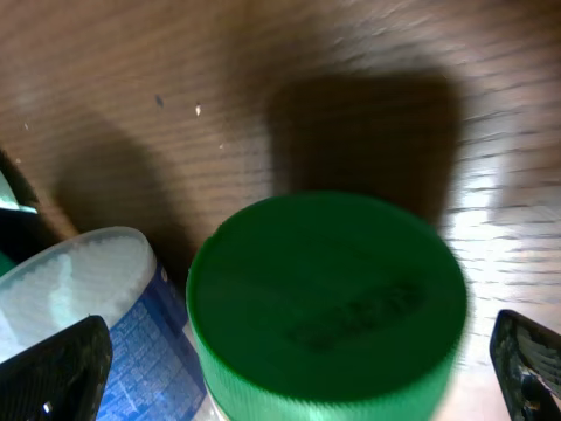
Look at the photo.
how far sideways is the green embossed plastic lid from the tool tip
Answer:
right 0.8 centimeters
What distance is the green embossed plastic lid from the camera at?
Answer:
8.3 centimeters
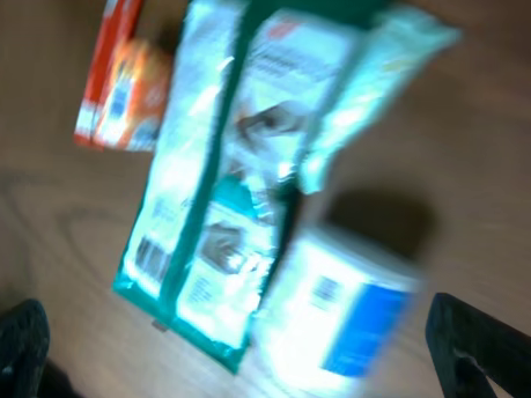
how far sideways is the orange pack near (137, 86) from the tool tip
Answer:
left 6.8 centimeters
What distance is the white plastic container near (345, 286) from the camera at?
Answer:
20.1 centimeters
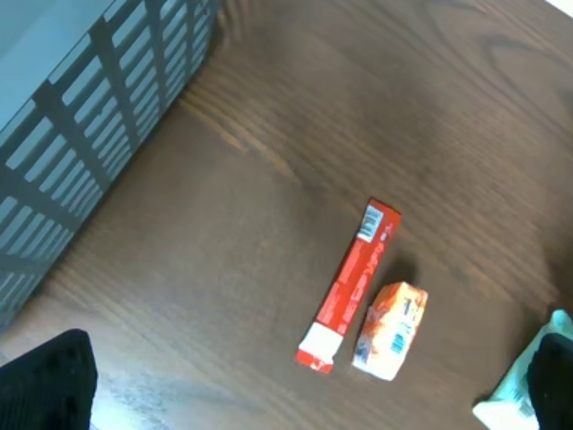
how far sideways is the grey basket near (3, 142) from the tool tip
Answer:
left 12.7 centimeters
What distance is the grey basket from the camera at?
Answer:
19.6 centimeters
